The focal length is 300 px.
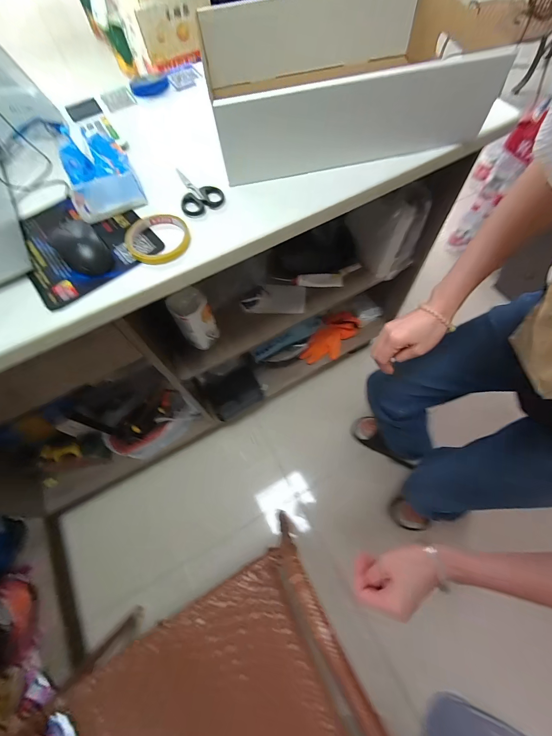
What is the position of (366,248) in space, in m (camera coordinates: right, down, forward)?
(0.233, -0.306, 0.782)

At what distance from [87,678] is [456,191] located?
1.166 metres

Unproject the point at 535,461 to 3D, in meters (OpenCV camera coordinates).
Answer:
(0.380, 0.137, 0.446)

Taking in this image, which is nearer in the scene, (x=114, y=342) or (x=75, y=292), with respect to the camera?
(x=75, y=292)

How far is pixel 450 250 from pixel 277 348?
949mm

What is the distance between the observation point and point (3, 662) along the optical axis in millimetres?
727

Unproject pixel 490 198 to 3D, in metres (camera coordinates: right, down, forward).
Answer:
(0.780, -0.615, 1.106)

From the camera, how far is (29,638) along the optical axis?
0.719 meters

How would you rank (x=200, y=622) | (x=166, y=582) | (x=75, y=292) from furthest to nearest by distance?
(x=166, y=582) > (x=200, y=622) > (x=75, y=292)

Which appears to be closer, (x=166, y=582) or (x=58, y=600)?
(x=58, y=600)

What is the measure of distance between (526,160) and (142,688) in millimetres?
1615

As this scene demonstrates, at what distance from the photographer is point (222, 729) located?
0.526 m

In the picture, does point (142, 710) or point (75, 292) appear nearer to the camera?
point (75, 292)

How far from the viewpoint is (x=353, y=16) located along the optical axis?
572 mm

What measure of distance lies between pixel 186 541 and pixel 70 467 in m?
0.446

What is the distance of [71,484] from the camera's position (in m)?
0.915

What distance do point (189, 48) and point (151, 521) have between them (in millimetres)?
2269

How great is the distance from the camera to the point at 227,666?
0.538 metres

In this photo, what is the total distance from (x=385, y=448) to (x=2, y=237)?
1.039 meters

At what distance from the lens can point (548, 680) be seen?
990 millimetres

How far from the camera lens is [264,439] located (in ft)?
4.430

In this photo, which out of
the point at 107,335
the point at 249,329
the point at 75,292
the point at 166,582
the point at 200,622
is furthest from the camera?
the point at 166,582

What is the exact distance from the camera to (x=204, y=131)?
667 mm
